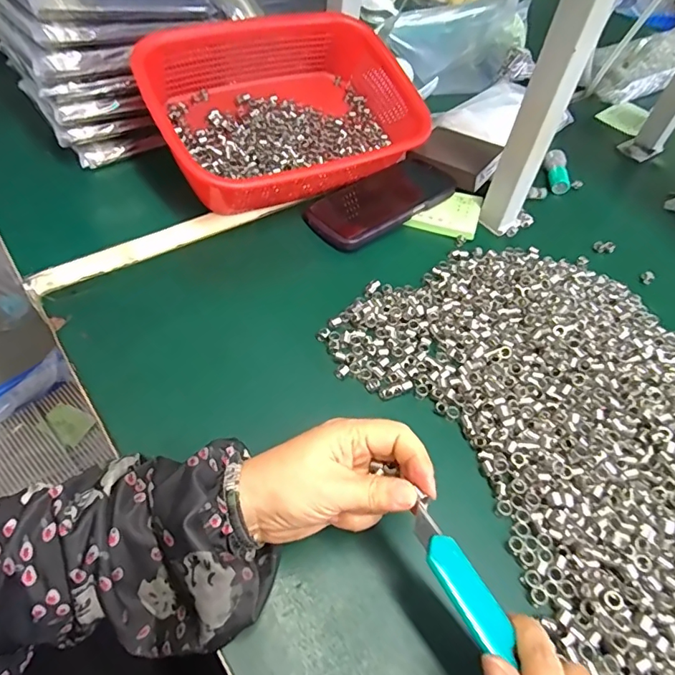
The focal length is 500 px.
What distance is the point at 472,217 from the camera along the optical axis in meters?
0.554

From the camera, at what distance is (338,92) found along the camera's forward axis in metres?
0.651

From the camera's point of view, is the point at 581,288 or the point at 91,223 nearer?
the point at 581,288

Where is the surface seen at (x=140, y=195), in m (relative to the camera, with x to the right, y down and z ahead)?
(-0.242, -0.175, 0.612)

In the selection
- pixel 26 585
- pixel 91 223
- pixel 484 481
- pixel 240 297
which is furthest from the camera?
pixel 91 223

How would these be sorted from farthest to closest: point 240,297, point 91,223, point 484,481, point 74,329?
point 91,223
point 240,297
point 74,329
point 484,481

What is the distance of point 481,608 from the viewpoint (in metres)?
0.259

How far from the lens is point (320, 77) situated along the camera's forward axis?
639 mm

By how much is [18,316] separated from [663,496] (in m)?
1.513

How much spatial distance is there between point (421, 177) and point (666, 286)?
289mm

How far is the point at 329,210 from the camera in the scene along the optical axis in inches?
21.05

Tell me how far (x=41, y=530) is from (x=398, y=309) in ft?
1.017

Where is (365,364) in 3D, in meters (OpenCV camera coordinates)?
(0.023, 0.022, 0.412)

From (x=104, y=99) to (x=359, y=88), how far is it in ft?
1.034

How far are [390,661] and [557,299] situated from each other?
33.0cm

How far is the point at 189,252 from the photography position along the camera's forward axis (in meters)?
0.489

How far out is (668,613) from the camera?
0.305m

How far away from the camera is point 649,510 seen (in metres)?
0.340

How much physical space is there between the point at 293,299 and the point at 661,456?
32.3 cm

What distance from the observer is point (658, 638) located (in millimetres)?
297

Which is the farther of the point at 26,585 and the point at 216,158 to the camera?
the point at 216,158

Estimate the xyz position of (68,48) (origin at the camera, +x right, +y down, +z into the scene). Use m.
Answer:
(-0.268, -0.288, 0.495)

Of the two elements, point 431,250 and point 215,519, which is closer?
point 215,519
